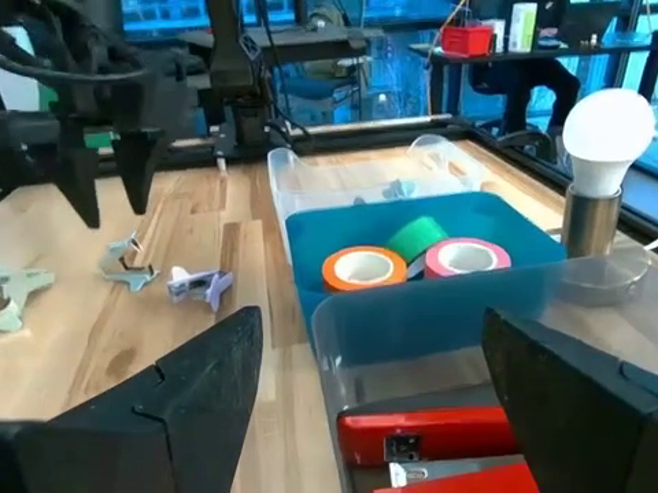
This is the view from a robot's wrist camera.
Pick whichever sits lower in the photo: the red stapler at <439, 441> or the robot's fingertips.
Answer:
In the photo, the red stapler at <439, 441> appears lower than the robot's fingertips.
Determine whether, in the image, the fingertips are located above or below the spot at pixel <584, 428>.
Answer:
In the image, the fingertips are above the spot at pixel <584, 428>.
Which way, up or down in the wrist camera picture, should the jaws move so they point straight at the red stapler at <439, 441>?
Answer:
Down, in the image.
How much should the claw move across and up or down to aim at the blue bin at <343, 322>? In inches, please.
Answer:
0.3 in left and 2.9 in down.
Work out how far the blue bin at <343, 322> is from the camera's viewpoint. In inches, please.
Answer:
Its depth is about 10.0 in.
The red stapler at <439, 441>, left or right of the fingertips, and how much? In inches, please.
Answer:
Something like 1.5 in right.
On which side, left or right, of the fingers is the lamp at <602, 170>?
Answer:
It's right for the lamp at <602, 170>.
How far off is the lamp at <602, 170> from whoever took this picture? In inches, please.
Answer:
12.8 in.
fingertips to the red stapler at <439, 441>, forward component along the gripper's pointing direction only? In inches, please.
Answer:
2.7 in more.
